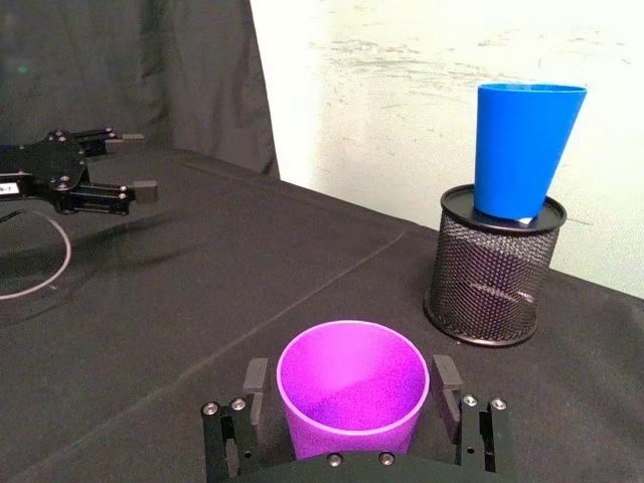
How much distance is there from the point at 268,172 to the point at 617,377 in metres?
0.787

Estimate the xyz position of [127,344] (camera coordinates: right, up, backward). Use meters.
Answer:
(-0.146, -0.077, -0.297)

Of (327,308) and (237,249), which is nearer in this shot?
(327,308)

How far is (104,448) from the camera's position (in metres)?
0.221

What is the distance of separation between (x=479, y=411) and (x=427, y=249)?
303 millimetres

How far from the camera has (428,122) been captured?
723 mm

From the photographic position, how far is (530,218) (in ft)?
0.875

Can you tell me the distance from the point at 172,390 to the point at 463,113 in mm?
620

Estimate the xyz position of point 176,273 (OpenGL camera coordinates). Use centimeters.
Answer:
(-14.2, -3.0, -38.8)

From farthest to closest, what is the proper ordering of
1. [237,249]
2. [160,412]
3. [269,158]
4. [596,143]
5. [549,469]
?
1. [269,158]
2. [596,143]
3. [237,249]
4. [160,412]
5. [549,469]

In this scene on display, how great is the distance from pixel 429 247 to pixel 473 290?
153 millimetres

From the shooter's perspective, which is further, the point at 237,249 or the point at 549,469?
the point at 237,249

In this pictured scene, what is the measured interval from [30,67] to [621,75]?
0.876m

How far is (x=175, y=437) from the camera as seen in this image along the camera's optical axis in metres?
0.227

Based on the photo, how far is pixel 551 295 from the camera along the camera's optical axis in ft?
1.141

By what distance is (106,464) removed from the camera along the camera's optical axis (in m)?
0.213

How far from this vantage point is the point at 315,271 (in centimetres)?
39.2

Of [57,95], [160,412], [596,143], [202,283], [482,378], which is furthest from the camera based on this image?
[57,95]

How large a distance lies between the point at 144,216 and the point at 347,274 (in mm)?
290

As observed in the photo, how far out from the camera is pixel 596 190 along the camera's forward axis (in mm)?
568

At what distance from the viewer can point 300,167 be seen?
1029 mm

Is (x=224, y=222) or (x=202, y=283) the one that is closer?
(x=202, y=283)

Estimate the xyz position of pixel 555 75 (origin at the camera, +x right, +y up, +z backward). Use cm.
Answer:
(33.2, 23.5, -55.5)
